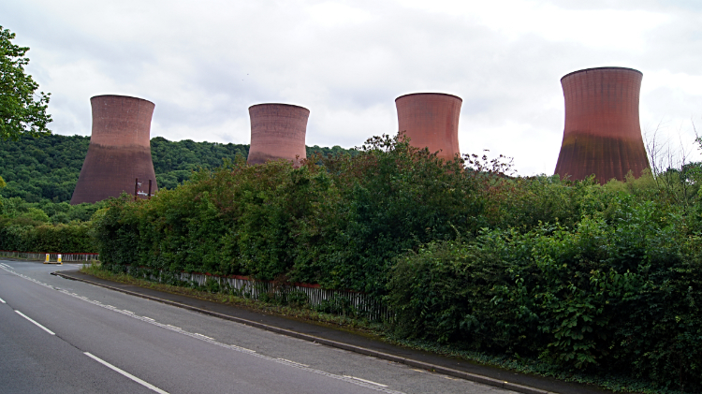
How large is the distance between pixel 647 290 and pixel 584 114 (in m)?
25.0

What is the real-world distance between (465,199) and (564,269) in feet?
10.5

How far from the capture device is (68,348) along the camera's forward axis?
7621 millimetres

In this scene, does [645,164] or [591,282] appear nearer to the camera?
[591,282]

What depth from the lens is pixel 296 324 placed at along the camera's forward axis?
10.6 meters

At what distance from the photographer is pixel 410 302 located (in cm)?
827

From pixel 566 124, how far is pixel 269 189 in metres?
22.7

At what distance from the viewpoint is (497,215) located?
386 inches

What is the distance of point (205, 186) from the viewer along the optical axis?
17.7 m

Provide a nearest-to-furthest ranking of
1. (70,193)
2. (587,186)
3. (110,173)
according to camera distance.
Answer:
(587,186), (110,173), (70,193)

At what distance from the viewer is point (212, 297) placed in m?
15.2

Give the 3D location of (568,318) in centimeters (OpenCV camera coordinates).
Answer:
(279, 156, 637)

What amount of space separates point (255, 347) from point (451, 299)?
333cm

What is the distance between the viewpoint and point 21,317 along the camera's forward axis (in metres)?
10.6

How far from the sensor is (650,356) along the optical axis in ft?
18.8

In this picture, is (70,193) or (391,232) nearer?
(391,232)

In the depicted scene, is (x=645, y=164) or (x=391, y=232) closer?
(x=391, y=232)

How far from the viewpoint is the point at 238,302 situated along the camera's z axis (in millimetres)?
13906

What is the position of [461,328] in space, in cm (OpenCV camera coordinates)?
(170, 201, 763)

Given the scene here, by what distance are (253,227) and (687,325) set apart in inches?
422

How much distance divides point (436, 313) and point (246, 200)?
8.11 metres

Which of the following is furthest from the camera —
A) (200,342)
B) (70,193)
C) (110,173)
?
(70,193)

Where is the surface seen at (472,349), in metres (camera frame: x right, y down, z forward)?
(1.88, 2.37, 7.72)
